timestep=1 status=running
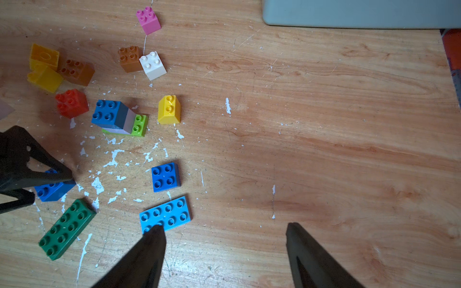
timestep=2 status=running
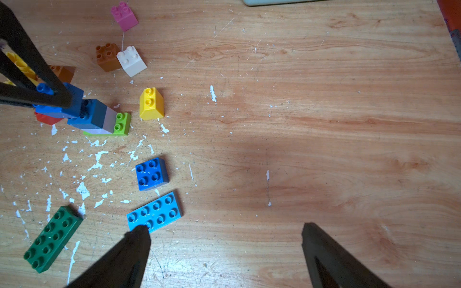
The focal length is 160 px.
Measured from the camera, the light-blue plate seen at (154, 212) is 20.4cm away.
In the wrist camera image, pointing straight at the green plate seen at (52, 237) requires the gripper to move down.
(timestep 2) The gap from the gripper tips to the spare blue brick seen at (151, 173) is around 14.8cm.
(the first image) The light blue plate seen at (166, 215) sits 15.1cm from the gripper's fingertips.
